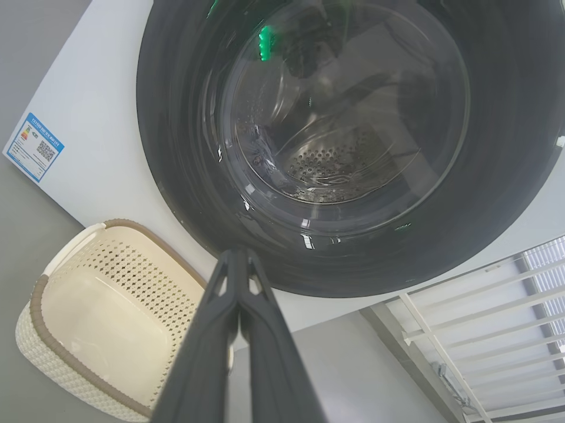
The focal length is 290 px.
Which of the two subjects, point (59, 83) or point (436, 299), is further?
point (436, 299)

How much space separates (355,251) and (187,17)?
0.365 meters

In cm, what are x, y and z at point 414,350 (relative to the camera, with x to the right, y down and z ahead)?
(81.9, 87.0, 182.3)

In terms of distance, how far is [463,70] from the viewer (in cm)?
33.0

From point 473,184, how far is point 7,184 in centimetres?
70.4

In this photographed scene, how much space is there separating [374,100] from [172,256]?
397 mm

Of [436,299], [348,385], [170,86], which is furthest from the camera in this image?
[436,299]

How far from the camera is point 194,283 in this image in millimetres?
516

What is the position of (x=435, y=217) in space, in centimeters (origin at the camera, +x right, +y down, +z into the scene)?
(20.4, 0.8, 40.6)

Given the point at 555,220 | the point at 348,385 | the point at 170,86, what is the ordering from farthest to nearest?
the point at 348,385, the point at 555,220, the point at 170,86

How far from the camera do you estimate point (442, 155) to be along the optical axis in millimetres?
378

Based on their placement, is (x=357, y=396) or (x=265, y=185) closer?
(x=265, y=185)

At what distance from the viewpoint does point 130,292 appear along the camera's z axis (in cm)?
52.3

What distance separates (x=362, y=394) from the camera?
3.856 feet

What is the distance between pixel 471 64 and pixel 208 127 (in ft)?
0.989

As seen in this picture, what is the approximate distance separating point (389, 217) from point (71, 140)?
1.611 ft

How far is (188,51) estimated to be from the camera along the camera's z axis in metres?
0.321

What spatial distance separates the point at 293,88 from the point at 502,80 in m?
0.219

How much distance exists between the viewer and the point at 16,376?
321 mm

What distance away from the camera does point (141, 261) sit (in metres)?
0.494

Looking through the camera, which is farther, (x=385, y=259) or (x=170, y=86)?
(x=385, y=259)

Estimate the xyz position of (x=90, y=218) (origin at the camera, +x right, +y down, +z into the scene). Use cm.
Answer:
(-34.4, 1.2, 47.9)

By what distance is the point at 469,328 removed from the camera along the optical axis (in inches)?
67.44
